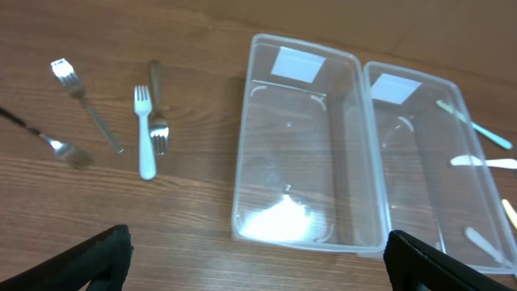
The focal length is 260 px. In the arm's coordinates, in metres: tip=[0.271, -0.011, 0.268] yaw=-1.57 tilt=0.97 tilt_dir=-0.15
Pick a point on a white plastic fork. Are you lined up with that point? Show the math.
White plastic fork: pixel (142, 97)
Spot straight below the gripper: (209, 272)
Error right in the picture ≈ -0.133 m
Error up in the picture ≈ 0.254 m
Picture right, in the arm's axes = (cos(yaw), sin(yaw)) = (cos(-1.57), sin(-1.57)) = (0.001, -1.000)
Picture up, in the arm's axes = (-sin(yaw), cos(yaw)) = (1.000, 0.001)
Move = error right · picture right + error up · picture up = -0.133 · (0.001, -1.000) + 0.254 · (1.000, 0.001) = (0.254, 0.133) m
New position = tip + move = (0.271, -0.011) + (0.254, 0.133) = (0.525, 0.122) m
Length of the move = √(0.254² + 0.133²) = 0.287 m
Lined up (within 0.02 m)? 0.287 ≥ 0.02, so no
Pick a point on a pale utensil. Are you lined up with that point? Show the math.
Pale utensil: pixel (69, 153)
Spot straight below the gripper: (209, 272)
Error right in the picture ≈ -0.209 m
Error up in the picture ≈ 0.145 m
Picture right, in the arm's axes = (cos(yaw), sin(yaw)) = (cos(-1.57), sin(-1.57)) = (0.001, -1.000)
Picture up, in the arm's axes = (-sin(yaw), cos(yaw)) = (1.000, 0.001)
Move = error right · picture right + error up · picture up = -0.209 · (0.001, -1.000) + 0.145 · (1.000, 0.001) = (0.145, 0.209) m
New position = tip + move = (0.271, -0.011) + (0.145, 0.209) = (0.416, 0.198) m
Length of the move = √(0.145² + 0.209²) = 0.254 m
Lined up (within 0.02 m)? 0.254 ≥ 0.02, so no
